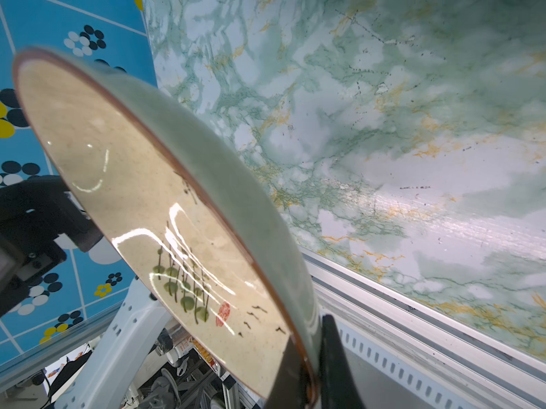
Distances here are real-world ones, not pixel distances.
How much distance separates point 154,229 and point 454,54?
0.254 meters

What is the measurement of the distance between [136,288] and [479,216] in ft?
1.392

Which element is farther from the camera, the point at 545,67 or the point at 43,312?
the point at 43,312

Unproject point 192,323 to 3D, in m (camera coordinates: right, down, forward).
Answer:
(-0.057, 0.082, 0.180)

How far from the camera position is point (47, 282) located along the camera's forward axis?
540 millimetres

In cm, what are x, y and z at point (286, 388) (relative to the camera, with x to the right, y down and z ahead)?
(0.4, 4.7, 6.3)

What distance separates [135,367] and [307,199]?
1.086 ft

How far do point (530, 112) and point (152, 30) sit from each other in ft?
1.831

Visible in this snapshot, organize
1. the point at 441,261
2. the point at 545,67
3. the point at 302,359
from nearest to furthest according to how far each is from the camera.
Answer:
the point at 302,359, the point at 545,67, the point at 441,261

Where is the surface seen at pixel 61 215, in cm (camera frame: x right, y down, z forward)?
(-17.5, 0.9, 21.9)

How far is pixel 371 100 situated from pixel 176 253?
21.1 cm

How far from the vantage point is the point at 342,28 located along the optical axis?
211mm

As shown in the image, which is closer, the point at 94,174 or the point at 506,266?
the point at 94,174

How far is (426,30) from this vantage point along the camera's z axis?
0.167 m

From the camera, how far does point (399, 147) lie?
0.665 feet

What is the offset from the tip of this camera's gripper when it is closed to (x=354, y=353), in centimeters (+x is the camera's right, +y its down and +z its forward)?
(10.0, 14.3, 21.0)

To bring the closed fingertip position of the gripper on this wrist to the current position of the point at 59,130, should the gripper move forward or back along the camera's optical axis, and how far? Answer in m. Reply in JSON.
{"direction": "forward", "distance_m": 0.026}

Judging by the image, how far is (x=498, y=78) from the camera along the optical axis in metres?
0.145

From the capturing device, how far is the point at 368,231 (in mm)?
246

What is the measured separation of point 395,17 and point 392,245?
19.8cm

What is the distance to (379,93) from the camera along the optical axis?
0.203m

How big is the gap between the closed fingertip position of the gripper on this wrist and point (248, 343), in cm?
7.1

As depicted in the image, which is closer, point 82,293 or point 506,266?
point 506,266

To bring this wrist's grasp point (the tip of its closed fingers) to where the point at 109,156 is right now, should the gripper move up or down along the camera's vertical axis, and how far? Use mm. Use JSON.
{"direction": "up", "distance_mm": 73}

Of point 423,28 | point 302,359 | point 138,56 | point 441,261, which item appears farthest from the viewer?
point 138,56

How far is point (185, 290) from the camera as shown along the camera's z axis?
184mm

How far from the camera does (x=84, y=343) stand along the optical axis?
594 millimetres
